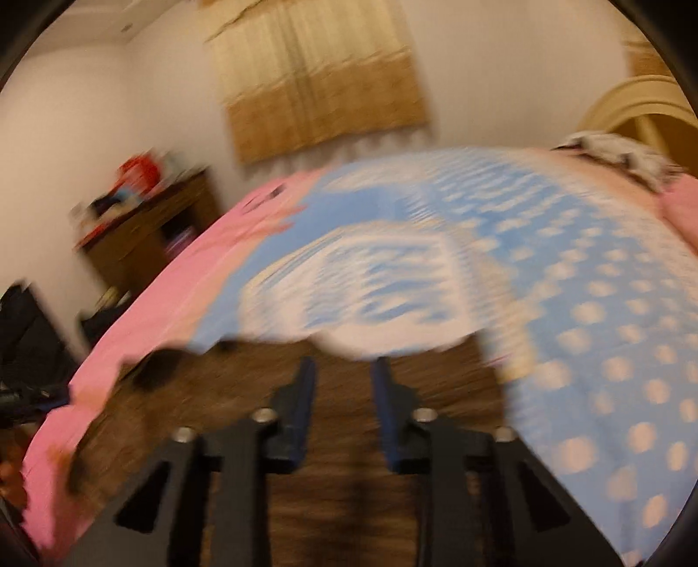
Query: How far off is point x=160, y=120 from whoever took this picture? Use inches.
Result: About 61.1 in
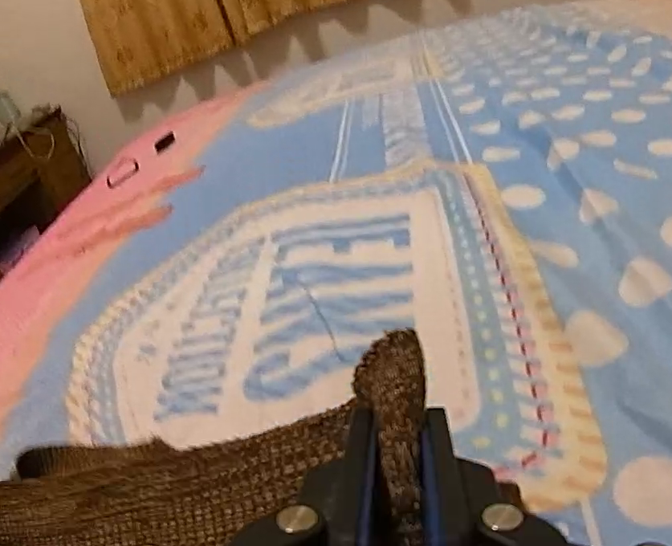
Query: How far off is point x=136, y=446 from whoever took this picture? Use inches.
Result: About 9.2 in
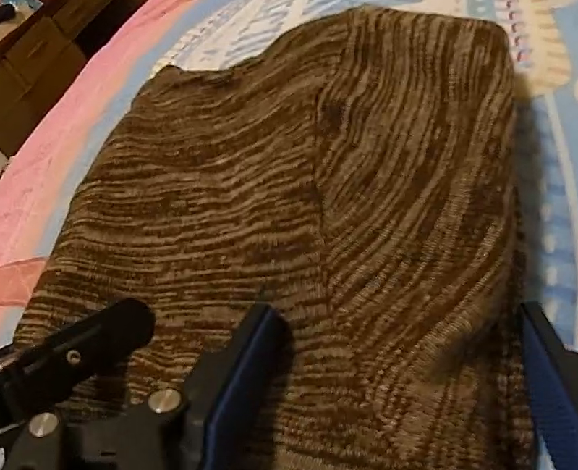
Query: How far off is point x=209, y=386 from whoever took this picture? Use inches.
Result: About 3.4 in
